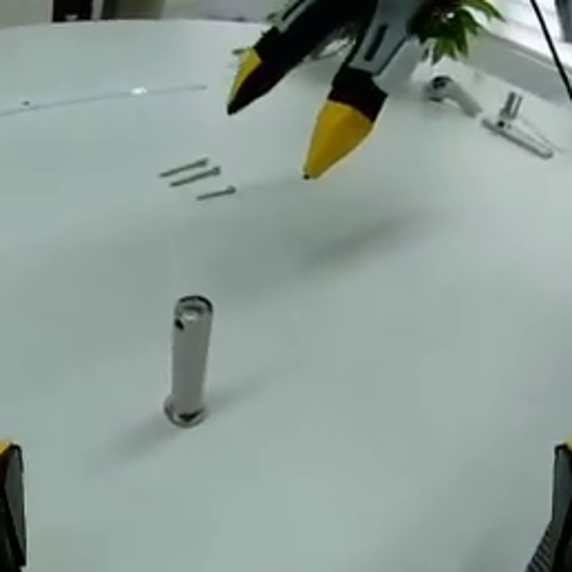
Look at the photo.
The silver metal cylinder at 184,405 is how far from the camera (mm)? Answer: 186
